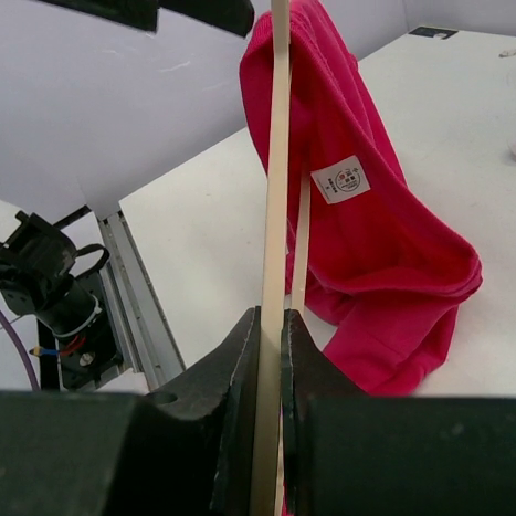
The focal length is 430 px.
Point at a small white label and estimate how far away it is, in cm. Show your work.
Position in the image: (341, 181)
Opposite edges: (320, 190), (363, 172)
Span in the image = sqrt((363 - 320)^2 + (190 - 172)^2) = 47 px
Real span: about 2.6 cm
Depth = focal length * real span / span in the image = 430 * 2.6 / 47 = 23.8 cm
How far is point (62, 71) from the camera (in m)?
0.668
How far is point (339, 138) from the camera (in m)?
0.218
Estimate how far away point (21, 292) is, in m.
0.454
